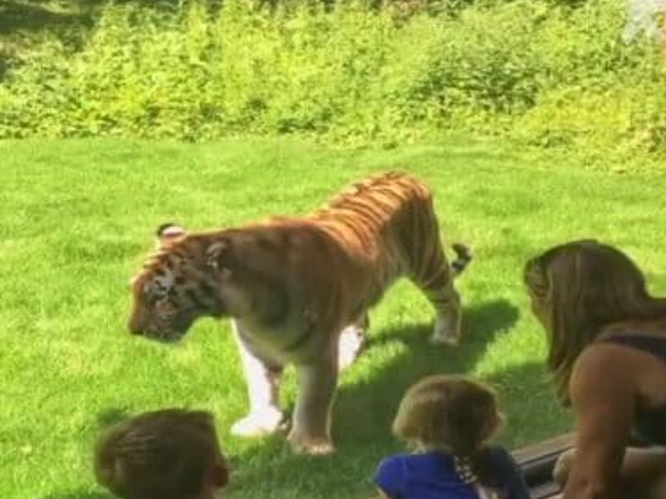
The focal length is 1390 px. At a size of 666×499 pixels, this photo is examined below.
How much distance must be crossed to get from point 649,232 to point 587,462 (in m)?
1.08

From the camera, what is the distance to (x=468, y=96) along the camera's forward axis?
3102 mm

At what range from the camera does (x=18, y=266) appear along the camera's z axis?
8.03 ft

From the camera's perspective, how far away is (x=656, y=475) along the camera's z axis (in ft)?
8.28

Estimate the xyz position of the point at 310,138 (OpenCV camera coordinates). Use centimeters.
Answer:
(-5, -23, 289)

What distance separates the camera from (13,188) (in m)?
2.48

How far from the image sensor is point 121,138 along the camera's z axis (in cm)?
261

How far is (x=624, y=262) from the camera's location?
2.41 metres

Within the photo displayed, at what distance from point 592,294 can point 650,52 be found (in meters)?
1.17

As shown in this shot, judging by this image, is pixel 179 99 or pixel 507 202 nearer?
pixel 179 99

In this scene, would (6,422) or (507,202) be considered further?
(507,202)

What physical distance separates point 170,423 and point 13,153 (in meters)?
0.78

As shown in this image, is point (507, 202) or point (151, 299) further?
point (507, 202)

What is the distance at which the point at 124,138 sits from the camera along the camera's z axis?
8.60 feet

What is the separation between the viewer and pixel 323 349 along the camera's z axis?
2711 mm

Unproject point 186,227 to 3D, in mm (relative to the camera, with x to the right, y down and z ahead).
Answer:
(-271, -41, 2592)

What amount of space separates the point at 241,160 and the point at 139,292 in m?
0.39

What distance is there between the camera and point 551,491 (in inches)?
120

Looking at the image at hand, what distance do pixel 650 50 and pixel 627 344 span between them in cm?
127

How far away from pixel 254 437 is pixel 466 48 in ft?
3.16

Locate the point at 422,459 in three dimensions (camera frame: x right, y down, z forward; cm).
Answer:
(14, 34, 222)
